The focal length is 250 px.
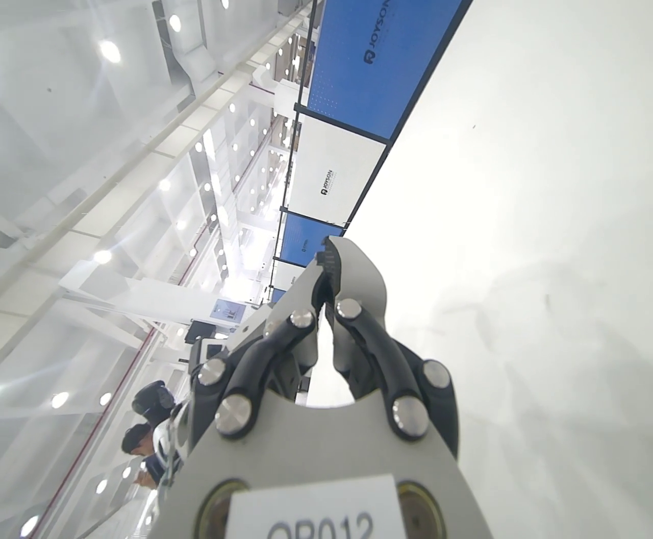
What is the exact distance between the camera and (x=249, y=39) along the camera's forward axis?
6.06m

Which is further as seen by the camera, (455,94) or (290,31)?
(290,31)

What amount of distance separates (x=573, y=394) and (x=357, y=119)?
8.154ft

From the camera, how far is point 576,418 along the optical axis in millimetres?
92

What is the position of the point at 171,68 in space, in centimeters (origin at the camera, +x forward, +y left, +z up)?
(464.6, 323.5, 387.9)

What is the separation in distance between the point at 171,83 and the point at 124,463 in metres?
8.19

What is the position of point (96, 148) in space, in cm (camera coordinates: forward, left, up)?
(386.0, 397.9, 187.7)

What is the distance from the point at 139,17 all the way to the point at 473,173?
249.47 inches

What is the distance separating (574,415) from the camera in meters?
0.09

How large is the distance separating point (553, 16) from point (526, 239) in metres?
0.17

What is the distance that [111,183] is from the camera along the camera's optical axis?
4120 mm

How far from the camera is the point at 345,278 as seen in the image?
0.10 m

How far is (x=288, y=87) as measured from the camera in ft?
21.41

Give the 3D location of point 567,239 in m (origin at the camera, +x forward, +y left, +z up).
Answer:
(0.115, -0.119, 0.010)

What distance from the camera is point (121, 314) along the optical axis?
4473 millimetres

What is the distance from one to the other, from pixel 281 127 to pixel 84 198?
5.25 m

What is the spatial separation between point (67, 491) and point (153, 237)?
4.90 meters

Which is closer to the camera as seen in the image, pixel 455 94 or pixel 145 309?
pixel 455 94

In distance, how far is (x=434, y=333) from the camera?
189mm

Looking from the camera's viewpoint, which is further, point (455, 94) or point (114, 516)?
point (114, 516)

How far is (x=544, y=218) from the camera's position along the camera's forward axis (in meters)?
0.13

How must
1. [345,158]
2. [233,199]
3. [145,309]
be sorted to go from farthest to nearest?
[233,199], [145,309], [345,158]

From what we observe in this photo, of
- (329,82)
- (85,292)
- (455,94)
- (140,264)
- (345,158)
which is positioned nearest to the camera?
(455,94)
